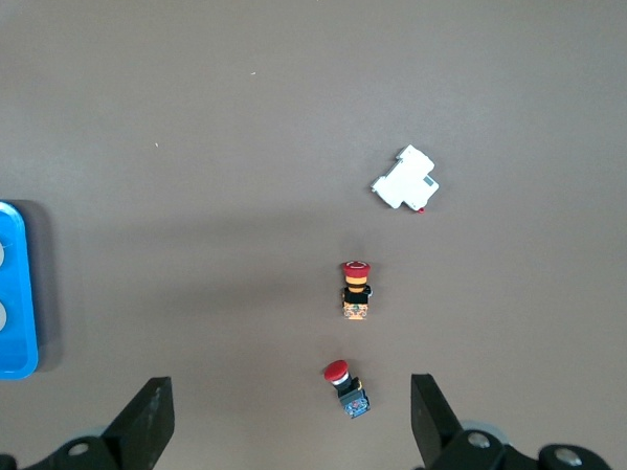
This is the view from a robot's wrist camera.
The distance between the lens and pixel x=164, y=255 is fifty-nine centimetres.
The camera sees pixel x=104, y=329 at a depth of sixty-one centimetres.
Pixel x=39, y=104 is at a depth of fifty-seven centimetres.
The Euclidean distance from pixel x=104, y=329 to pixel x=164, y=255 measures fifteen centimetres.
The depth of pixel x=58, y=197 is fifty-nine centimetres.
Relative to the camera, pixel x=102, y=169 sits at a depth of fifty-eight centimetres.
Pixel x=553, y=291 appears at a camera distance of fifty-seven centimetres.
